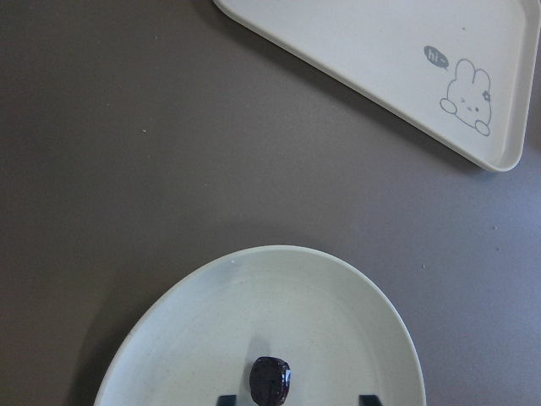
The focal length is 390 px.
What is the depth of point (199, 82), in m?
0.26
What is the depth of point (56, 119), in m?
0.22
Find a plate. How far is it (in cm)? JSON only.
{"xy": [253, 288], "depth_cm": 24.3}
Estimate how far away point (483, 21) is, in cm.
37.5
